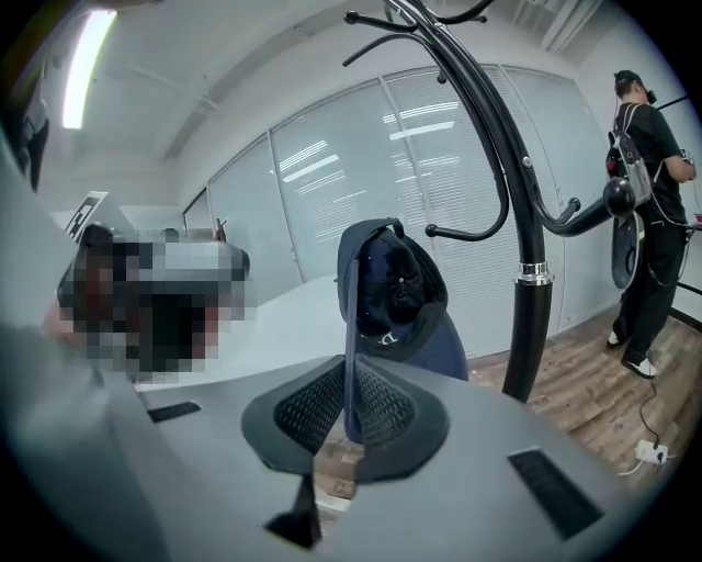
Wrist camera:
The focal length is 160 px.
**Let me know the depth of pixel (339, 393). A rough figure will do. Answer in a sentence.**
From the lens, pixel (339, 393) is about 92 mm away.

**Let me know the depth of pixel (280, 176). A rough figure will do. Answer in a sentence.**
From the lens, pixel (280, 176) is about 1187 mm away.

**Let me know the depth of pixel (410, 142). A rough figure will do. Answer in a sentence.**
From the lens, pixel (410, 142) is about 884 mm away.

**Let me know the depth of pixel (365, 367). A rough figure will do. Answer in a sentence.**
From the lens, pixel (365, 367) is about 88 mm away.

